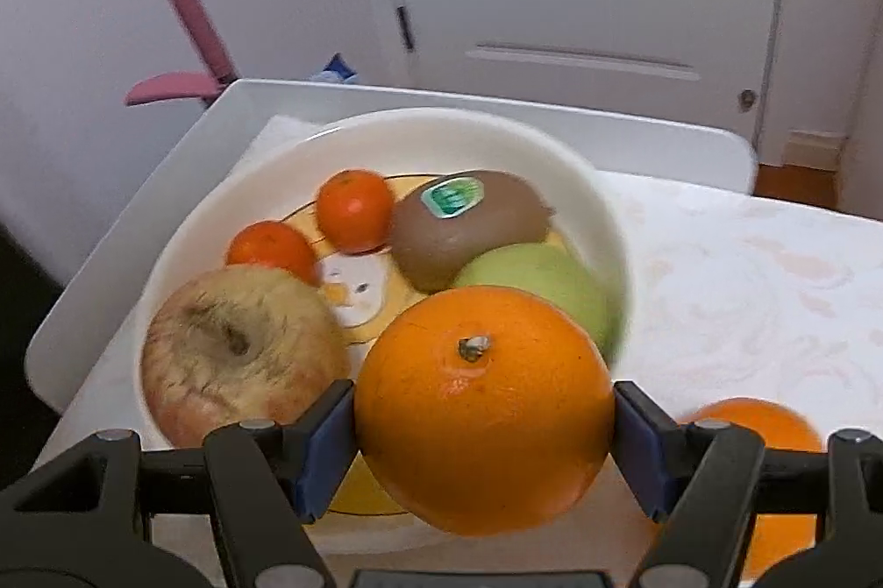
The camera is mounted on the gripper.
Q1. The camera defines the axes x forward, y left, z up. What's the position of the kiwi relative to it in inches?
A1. [9.6, 0.2, 0.3]

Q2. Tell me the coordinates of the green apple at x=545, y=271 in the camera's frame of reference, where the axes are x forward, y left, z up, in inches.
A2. [8.2, -0.8, -0.4]

